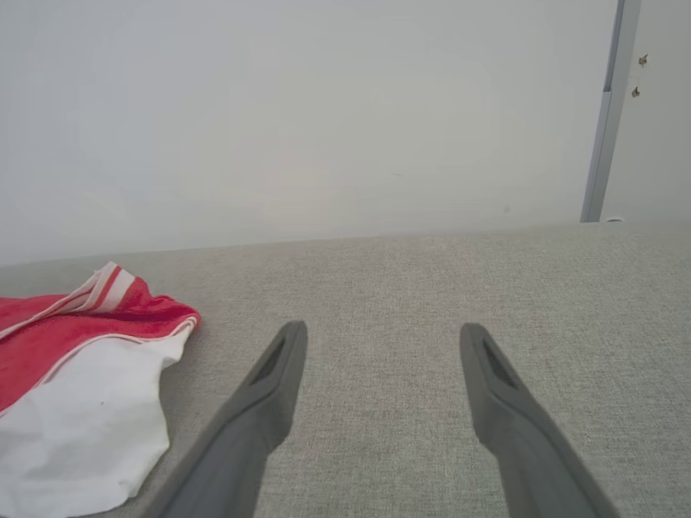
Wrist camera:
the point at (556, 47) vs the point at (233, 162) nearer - the point at (556, 47)
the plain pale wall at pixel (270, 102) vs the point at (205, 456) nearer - the point at (205, 456)
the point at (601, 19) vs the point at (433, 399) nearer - the point at (433, 399)
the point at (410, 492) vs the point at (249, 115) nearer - the point at (410, 492)
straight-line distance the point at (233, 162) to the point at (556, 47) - 16.0 inches
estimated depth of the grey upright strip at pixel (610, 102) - 17.7 inches
